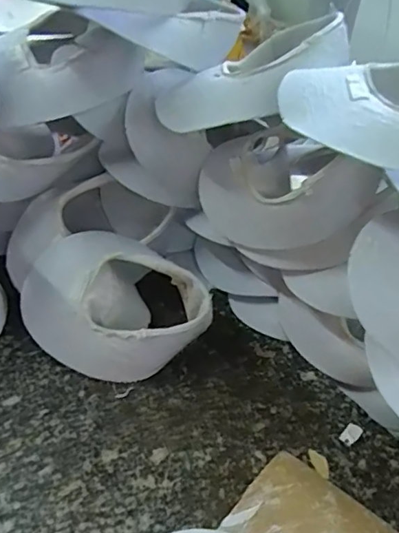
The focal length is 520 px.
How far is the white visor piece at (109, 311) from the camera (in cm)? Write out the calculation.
Edge pixels: (33, 263), (182, 350)
True size ≈ 14.9 cm
Size in the image = √((182 - 33)² + (350 - 263)²) = 173 px
Distance from the camera = focal length · true size / size in the image = 520 · 14.9 / 173 = 44.8 cm
